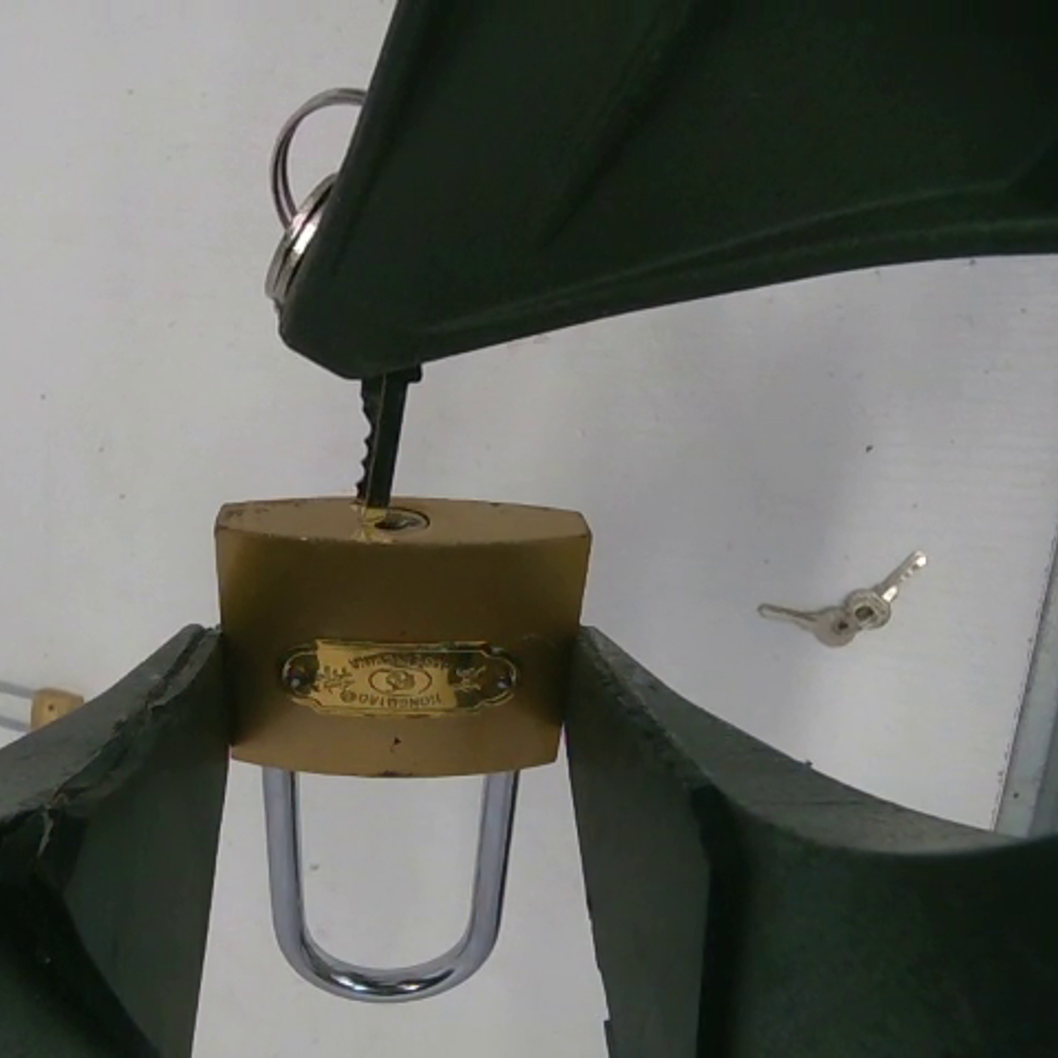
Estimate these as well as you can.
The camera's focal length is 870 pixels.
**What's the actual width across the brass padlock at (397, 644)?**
0.055 m

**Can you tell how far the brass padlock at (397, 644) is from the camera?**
0.133 m

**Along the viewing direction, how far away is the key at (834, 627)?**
0.325 m

